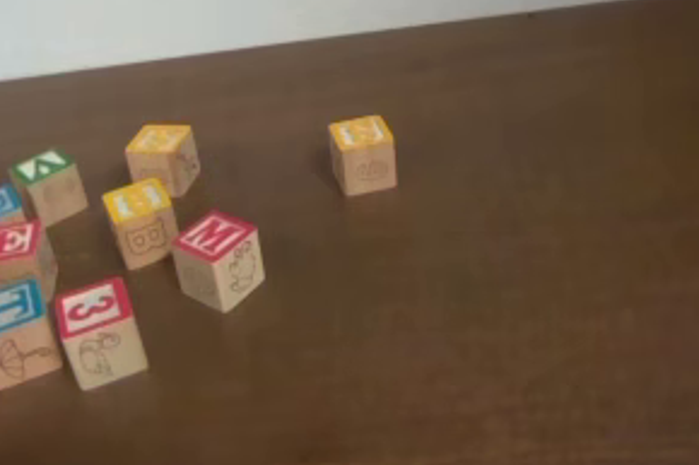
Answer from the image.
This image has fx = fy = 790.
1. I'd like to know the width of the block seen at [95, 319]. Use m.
0.030
